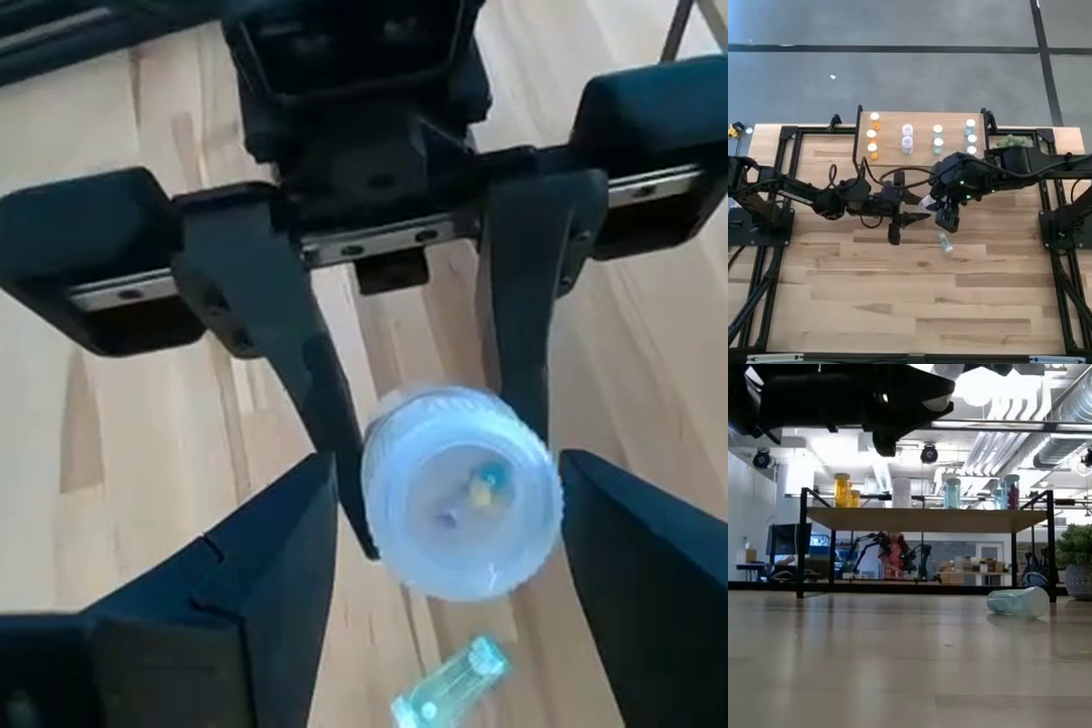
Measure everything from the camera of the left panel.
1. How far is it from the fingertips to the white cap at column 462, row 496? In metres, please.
Looks like 0.004 m.
